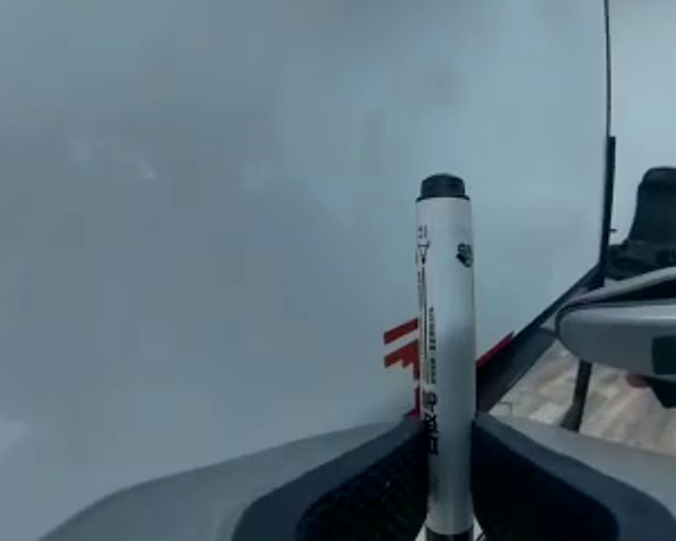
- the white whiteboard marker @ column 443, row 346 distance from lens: 9.7 centimeters
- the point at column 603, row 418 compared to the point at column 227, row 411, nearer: The point at column 227, row 411
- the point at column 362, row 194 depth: 22.5 centimeters
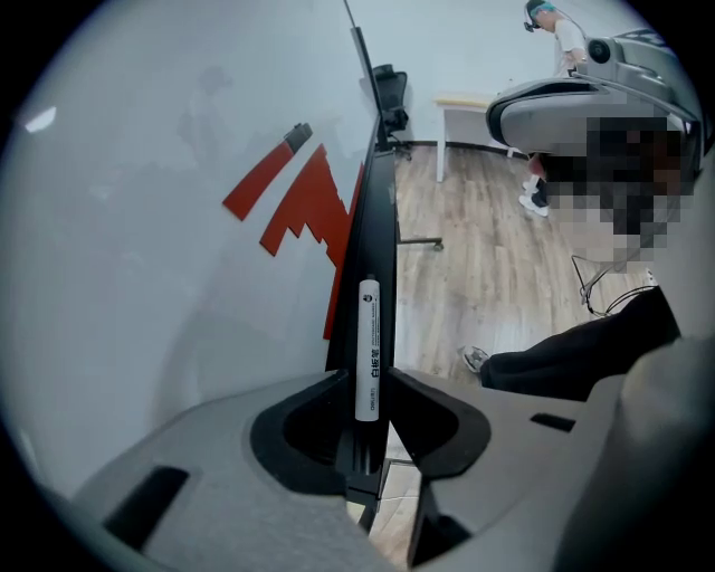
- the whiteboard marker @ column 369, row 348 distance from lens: 10.4 centimeters
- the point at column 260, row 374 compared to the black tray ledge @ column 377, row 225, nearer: The point at column 260, row 374
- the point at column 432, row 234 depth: 109.5 centimeters
